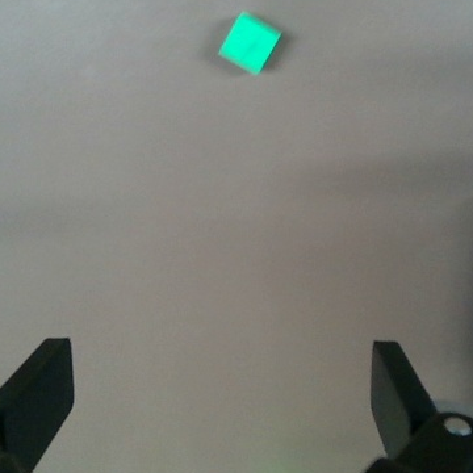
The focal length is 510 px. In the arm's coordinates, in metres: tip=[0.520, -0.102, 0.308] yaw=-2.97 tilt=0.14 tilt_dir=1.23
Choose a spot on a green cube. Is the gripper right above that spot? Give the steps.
Green cube: pixel (248, 44)
Spot straight below the gripper: (266, 176)
Offset right in the image ~ -0.012 m
Offset up in the image ~ 0.118 m
Image right, in the arm's axes = (cos(yaw), sin(yaw)) = (cos(-2.97), sin(-2.97)) = (-0.985, -0.171)
Image up, in the arm's axes = (-sin(yaw), cos(yaw)) = (0.171, -0.985)
Move = offset right * image right + offset up * image up = -0.012 * (-0.985, -0.171) + 0.118 * (0.171, -0.985) = (0.032, -0.114) m
New position = tip + move = (0.520, -0.102) + (0.032, -0.114) = (0.552, -0.216) m
Distance to move = sqrt(0.032**2 + (-0.114)**2) = 0.118 m
Lined up (within 0.02 m)? 0.118 >= 0.02, so no
